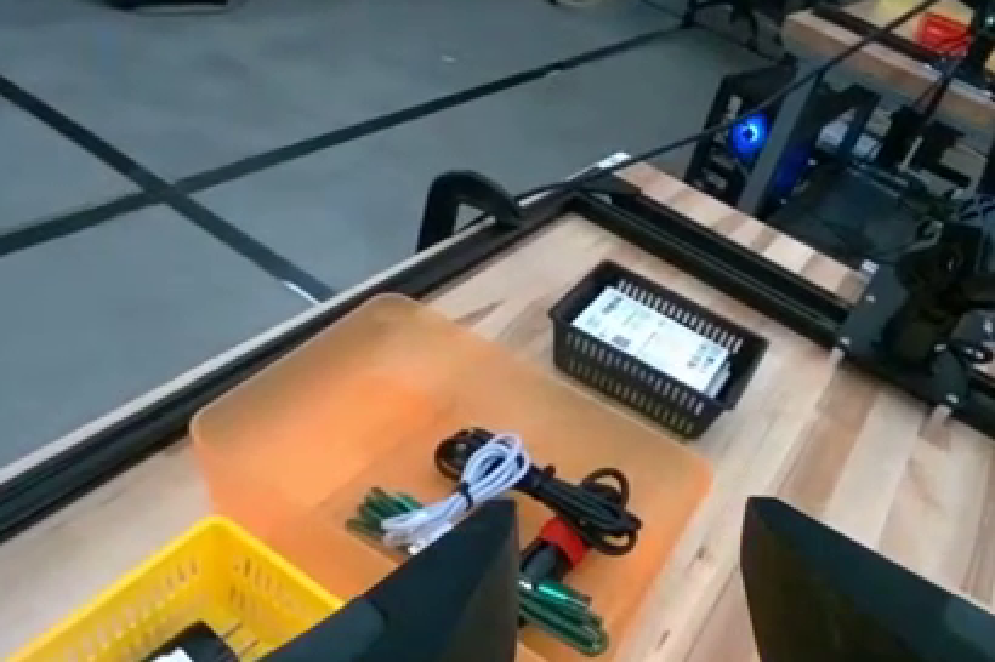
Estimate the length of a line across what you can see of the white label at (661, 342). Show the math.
True size ≈ 11.7 cm
Opposite edges: (590, 305), (719, 373)
Size in the image = √((719 - 590)² + (373 - 305)²) = 146 px
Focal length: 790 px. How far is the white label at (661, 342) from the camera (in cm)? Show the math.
Depth = focal length × true size / size in the image = 790 × 11.7 / 146 = 63.3 cm
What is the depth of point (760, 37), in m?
4.626
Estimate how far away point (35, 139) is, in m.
2.085
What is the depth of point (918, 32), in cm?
200.0
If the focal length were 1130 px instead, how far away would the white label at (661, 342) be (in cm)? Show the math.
Depth = focal length × true size / size in the image = 1130 × 11.7 / 146 = 90.6 cm
